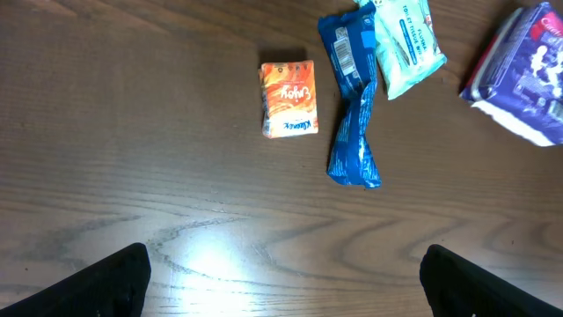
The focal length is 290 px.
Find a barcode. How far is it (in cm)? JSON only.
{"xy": [343, 48], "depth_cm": 29.0}
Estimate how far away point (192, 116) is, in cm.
29.0
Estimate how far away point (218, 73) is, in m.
0.29
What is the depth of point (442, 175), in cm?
38.0
